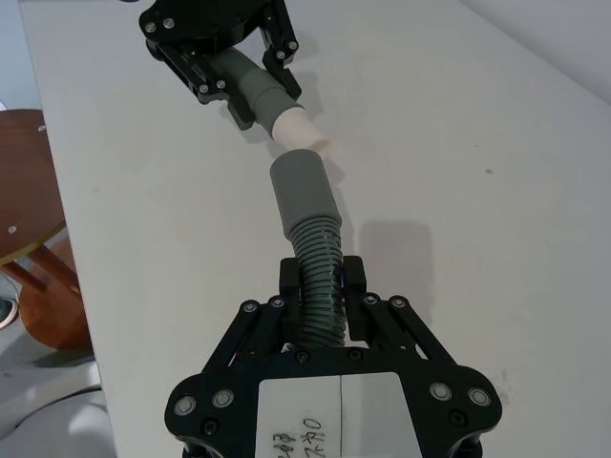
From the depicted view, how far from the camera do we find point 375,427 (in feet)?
0.32

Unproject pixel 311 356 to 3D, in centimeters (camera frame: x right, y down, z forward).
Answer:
(0.1, 4.0, 11.8)

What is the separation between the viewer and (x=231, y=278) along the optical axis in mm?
264

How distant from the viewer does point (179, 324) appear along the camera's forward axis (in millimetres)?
246

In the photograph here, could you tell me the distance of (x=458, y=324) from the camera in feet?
0.78

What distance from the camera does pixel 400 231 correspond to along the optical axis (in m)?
0.27

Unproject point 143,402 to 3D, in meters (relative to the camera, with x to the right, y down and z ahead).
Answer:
(-0.096, 0.102, 0.219)

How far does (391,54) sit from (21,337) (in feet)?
3.67

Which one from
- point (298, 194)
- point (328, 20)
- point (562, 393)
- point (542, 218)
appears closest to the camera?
point (298, 194)

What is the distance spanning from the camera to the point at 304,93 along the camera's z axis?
35.5cm

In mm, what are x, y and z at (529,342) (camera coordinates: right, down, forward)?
(136, 69, 227)

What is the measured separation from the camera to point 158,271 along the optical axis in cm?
26.9

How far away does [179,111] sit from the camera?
355mm

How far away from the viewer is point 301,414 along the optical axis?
0.10m

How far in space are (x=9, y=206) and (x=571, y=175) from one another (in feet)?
2.77

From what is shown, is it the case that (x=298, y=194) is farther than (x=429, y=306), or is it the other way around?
(x=429, y=306)

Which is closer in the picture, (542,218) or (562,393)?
(562,393)

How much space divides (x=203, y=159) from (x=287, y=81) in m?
0.14

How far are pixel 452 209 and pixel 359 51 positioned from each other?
0.661 ft

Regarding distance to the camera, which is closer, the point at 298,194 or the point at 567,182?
the point at 298,194

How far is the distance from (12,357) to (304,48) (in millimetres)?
1063

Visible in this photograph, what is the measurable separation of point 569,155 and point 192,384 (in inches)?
12.55

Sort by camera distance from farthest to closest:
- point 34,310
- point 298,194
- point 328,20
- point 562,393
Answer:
1. point 34,310
2. point 328,20
3. point 562,393
4. point 298,194
